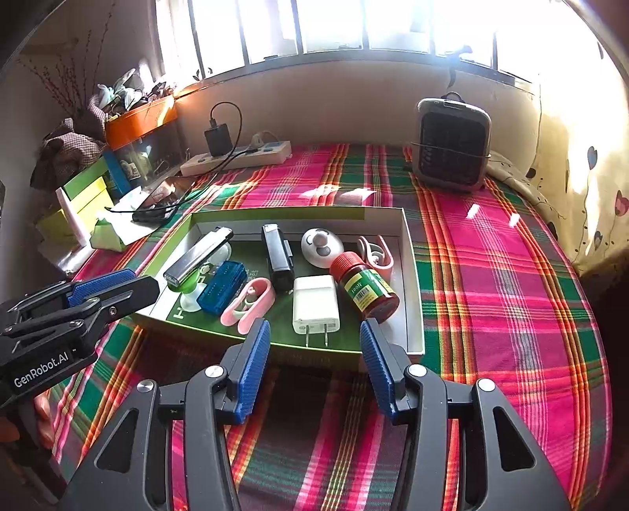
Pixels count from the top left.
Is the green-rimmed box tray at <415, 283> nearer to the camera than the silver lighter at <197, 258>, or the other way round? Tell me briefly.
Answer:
The green-rimmed box tray, by the look of it.
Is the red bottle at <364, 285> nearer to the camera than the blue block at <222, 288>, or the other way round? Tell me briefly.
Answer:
The red bottle, by the look of it.
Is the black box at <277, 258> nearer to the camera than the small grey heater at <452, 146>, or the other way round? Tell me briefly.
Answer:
The black box, by the look of it.
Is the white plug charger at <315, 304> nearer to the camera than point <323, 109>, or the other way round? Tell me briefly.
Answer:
The white plug charger at <315, 304>, by the look of it.
